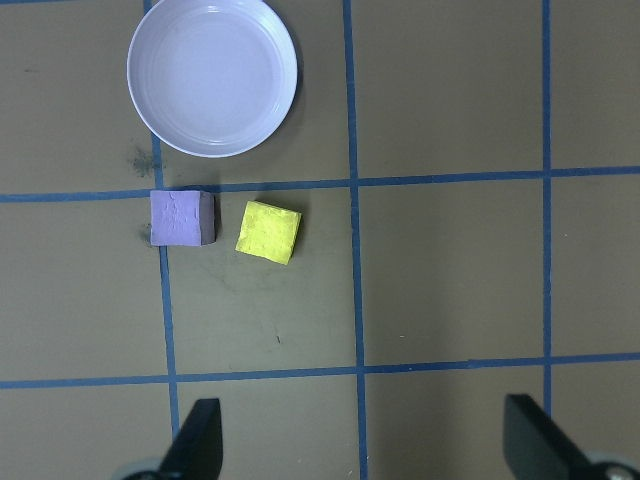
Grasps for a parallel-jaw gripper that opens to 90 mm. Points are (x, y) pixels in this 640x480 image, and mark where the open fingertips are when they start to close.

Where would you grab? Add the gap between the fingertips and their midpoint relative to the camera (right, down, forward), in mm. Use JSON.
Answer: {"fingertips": [[237, 222], [305, 239]], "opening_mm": 83, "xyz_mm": [-65, -7, 550]}

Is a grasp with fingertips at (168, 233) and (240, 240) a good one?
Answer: No

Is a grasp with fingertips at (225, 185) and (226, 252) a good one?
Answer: No

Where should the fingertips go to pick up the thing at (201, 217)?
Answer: [[149, 216], [219, 220]]

